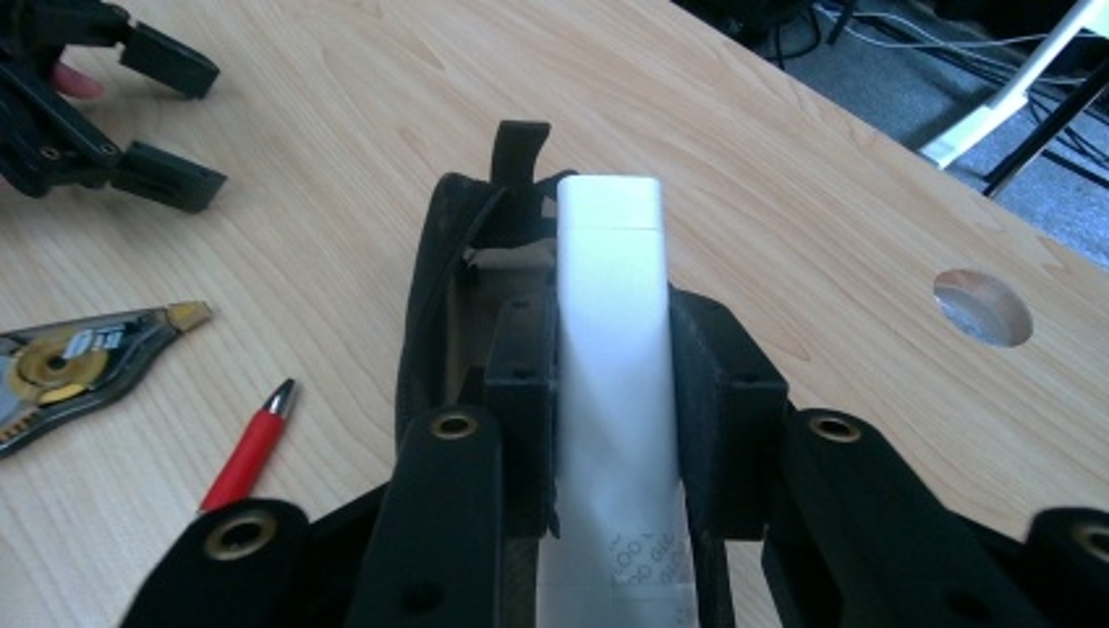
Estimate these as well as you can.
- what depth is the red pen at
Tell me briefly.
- Looks like 19.8cm.
